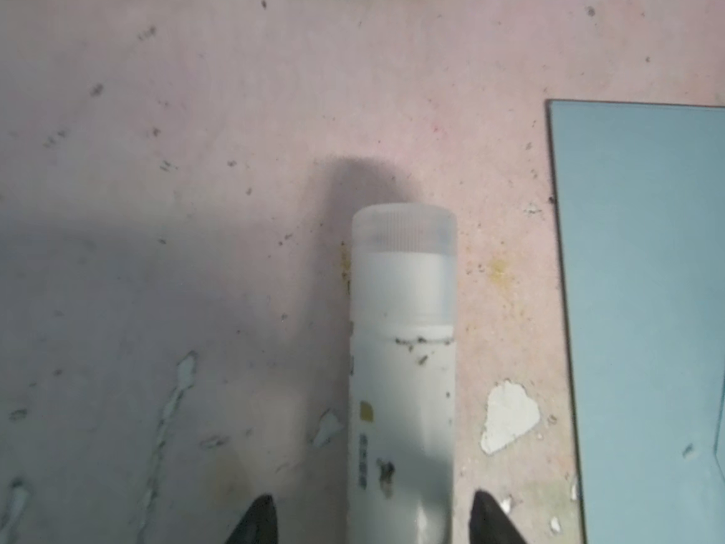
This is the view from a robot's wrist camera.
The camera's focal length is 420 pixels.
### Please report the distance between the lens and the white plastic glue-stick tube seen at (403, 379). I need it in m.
0.088 m

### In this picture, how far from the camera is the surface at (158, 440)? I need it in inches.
3.9 in

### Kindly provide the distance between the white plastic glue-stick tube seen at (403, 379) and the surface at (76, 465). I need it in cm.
7.4 cm

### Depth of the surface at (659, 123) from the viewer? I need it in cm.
14.3 cm

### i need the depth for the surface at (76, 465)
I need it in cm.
9.4 cm

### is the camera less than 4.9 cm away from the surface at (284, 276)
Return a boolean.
false

